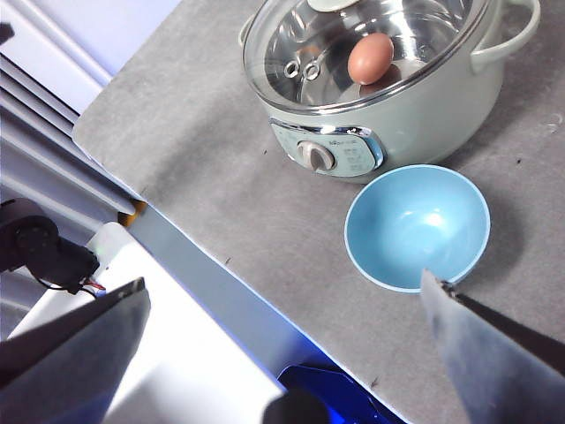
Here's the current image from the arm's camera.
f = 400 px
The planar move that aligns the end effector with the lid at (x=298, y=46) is 0.4 in right and 3.2 in up.
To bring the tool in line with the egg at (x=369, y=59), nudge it right.
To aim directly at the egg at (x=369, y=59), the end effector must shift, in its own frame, up.
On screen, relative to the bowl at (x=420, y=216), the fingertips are lower.
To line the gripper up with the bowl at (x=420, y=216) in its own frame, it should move 5.0 in right and 2.9 in down.
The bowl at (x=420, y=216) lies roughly 11.2 in from the fingertips.
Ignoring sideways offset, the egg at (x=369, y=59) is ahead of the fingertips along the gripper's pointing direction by 12.8 in.
